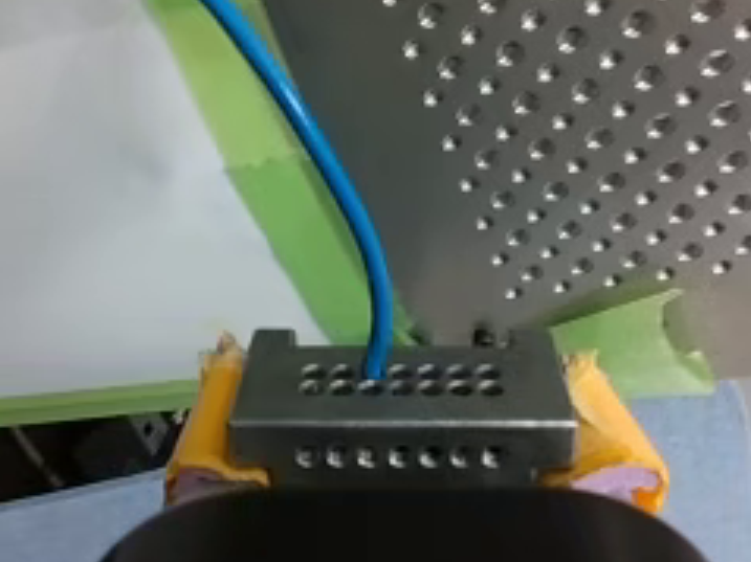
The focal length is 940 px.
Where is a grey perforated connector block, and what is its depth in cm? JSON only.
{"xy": [460, 422], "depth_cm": 10.5}
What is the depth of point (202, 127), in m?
0.35
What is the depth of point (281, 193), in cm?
37.2
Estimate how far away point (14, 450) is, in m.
0.86
